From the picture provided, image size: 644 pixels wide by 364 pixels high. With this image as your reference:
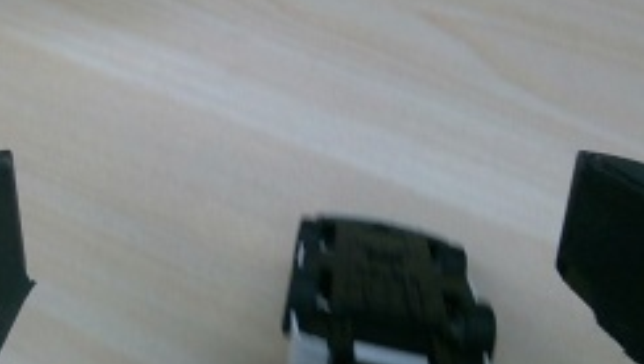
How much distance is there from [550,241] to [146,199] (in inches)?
4.89

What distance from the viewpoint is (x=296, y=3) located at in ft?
0.707

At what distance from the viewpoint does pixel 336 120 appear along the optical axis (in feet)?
0.643

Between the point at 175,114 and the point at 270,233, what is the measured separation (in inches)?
2.12

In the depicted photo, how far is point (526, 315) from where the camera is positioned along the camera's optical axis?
17.5cm

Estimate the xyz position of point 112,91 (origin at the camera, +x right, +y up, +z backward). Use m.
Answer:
(-0.075, 0.032, -0.195)

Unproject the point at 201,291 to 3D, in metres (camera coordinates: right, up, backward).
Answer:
(-0.036, -0.032, -0.170)

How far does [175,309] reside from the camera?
167 millimetres

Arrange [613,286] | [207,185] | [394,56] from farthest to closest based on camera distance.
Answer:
[394,56], [207,185], [613,286]

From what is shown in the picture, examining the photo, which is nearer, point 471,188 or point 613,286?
point 613,286

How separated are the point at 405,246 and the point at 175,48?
0.366 ft

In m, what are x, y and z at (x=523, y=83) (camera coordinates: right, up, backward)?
(0.069, 0.035, -0.207)

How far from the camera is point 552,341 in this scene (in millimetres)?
173

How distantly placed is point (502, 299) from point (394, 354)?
73mm

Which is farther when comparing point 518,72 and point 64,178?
point 518,72

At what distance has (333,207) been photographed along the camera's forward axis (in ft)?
0.603

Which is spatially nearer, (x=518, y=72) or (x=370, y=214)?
(x=370, y=214)

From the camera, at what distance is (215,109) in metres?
0.195

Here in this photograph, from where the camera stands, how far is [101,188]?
180 millimetres

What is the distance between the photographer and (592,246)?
0.089 meters

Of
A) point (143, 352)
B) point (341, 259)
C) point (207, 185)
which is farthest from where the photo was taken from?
point (207, 185)

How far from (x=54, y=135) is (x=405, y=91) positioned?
122mm

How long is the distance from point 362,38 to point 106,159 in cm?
10.1
